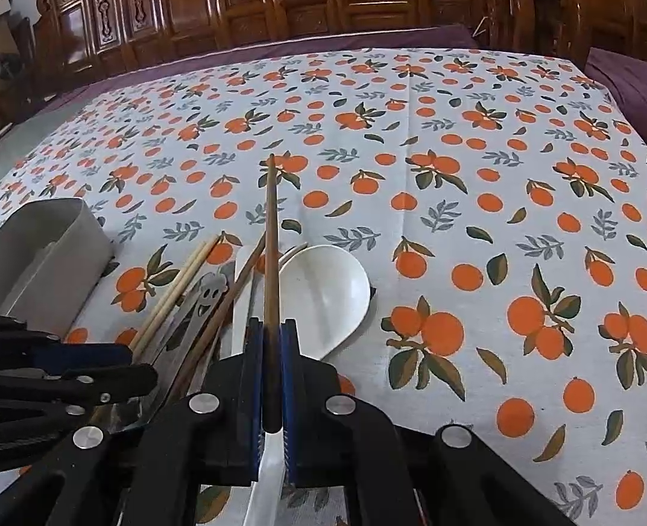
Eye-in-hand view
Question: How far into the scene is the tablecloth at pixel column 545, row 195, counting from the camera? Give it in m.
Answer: 0.262 m.

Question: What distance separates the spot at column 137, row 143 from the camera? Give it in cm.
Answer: 44.1 cm.

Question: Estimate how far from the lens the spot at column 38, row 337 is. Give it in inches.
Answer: 5.9 in.

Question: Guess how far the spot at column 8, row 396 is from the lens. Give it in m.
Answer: 0.097 m.

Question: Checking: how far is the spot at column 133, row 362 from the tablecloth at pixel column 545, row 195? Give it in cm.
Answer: 32.9 cm.

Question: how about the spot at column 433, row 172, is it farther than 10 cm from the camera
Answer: Yes.

